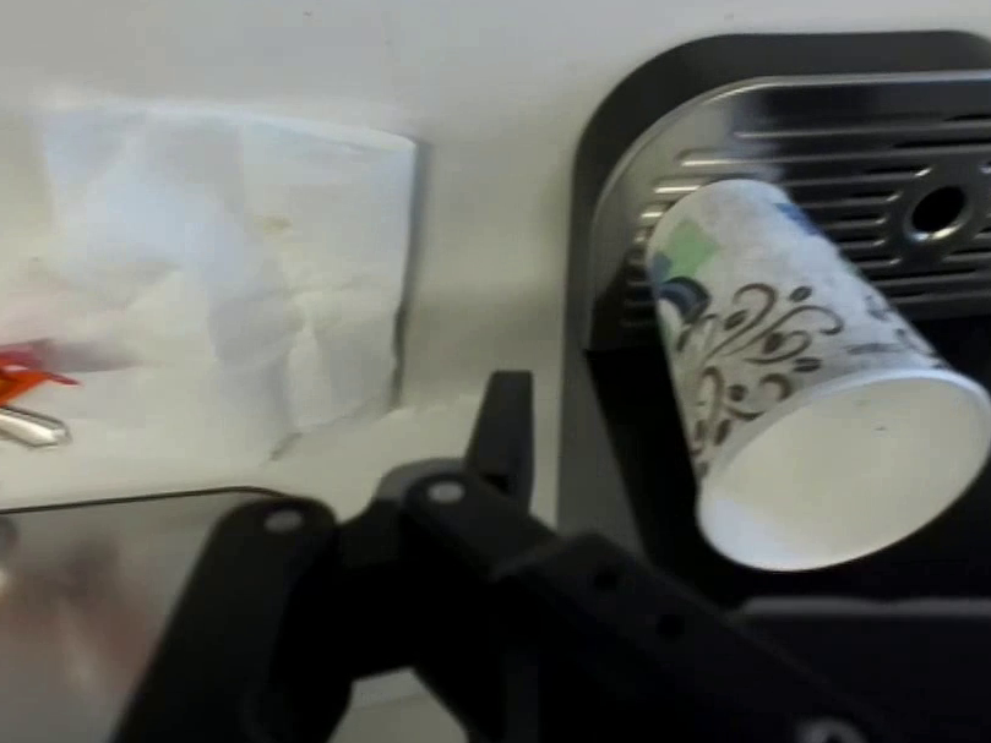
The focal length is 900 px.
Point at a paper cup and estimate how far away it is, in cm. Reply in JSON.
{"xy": [791, 361], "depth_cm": 24.3}
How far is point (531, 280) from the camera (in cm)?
38.6
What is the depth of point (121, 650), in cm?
36.9
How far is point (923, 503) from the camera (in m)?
0.274
